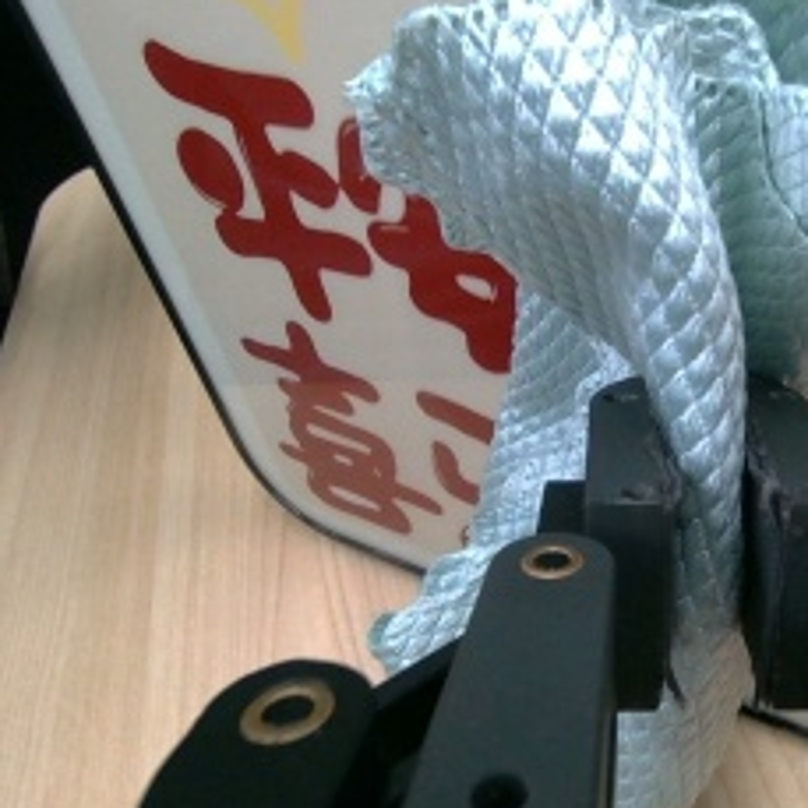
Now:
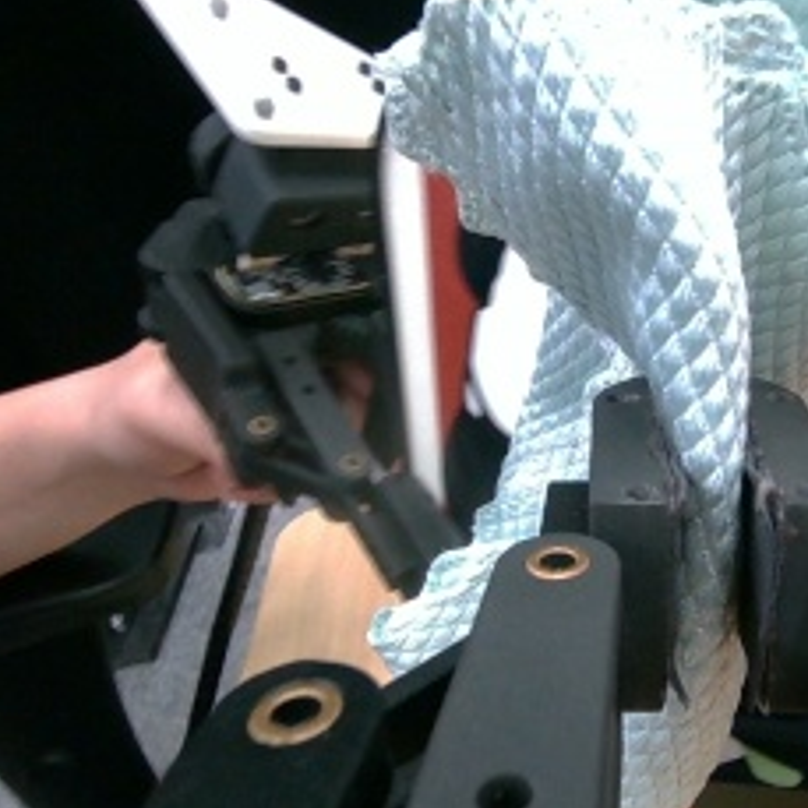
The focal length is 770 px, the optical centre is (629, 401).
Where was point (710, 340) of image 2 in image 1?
moved
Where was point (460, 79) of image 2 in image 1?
moved
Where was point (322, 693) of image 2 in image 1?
on the gripper
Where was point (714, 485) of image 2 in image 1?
moved
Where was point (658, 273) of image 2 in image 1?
moved
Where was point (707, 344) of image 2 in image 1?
moved
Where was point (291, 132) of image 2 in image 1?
out of view
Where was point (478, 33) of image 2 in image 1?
moved
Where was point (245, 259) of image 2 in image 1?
out of view
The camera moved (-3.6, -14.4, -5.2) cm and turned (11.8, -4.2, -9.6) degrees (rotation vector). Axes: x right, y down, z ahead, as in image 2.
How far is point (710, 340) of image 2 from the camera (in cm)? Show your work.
Same point in image 1: it moved, so can't triangulate
Depth by eye ≈ 8.1 cm
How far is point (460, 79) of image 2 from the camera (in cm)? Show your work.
Same point in image 1: it moved, so can't triangulate
Depth by eye ≈ 8.0 cm
